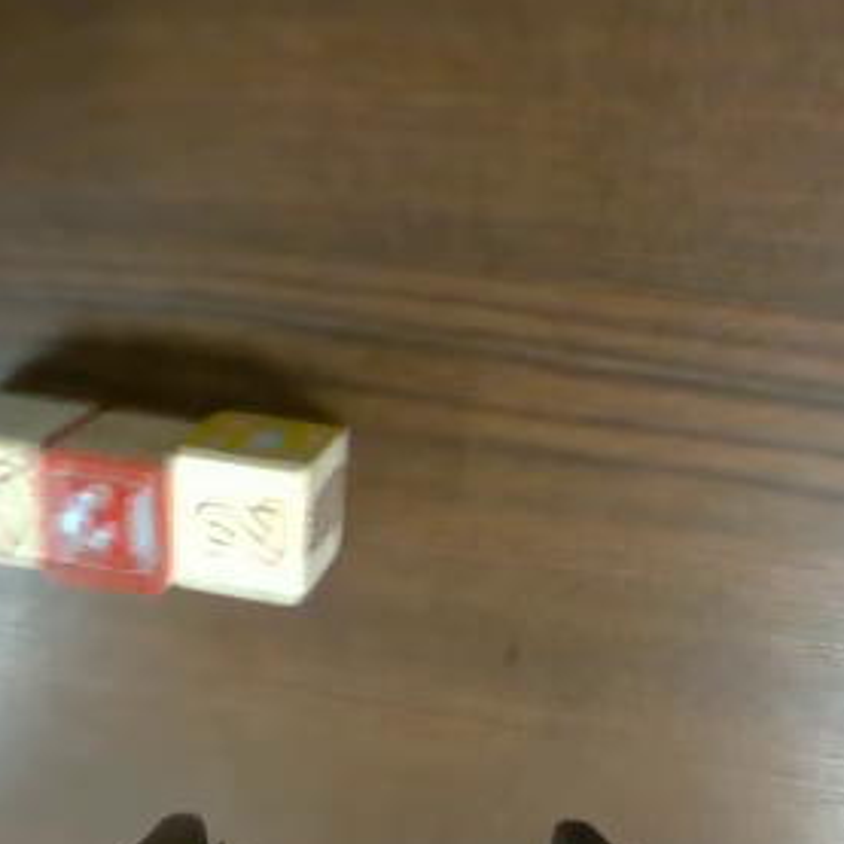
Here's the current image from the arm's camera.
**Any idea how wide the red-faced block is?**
It measures about 1.1 inches.

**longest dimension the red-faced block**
Estimated 1.6 inches.

